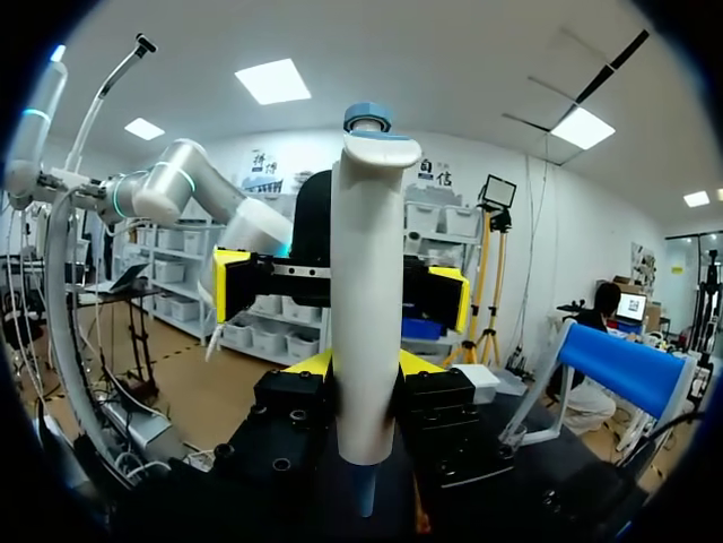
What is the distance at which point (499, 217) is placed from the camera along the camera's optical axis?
1.855 metres

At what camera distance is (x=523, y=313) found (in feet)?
7.220

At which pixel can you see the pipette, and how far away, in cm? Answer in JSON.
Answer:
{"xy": [364, 260], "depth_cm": 6.8}

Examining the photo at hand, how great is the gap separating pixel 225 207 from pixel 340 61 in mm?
1724

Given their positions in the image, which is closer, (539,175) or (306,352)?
(306,352)

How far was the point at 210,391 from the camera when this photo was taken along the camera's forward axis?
52.47 inches

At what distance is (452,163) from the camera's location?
2.323m

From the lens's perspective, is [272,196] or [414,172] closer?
[272,196]

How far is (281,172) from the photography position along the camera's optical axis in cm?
253.0

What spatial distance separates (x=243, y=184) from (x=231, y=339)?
72.65 inches

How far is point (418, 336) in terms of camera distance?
176.3cm

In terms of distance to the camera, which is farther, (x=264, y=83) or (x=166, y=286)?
(x=166, y=286)

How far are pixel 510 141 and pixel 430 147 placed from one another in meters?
0.969

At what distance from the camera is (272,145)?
2552 millimetres

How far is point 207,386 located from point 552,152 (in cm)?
420.6

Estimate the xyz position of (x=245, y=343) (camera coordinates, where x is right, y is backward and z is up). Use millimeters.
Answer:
(-1165, -2004, -758)

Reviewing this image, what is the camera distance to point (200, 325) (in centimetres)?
226.3

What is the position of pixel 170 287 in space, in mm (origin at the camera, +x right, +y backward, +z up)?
(-2353, -2129, -278)
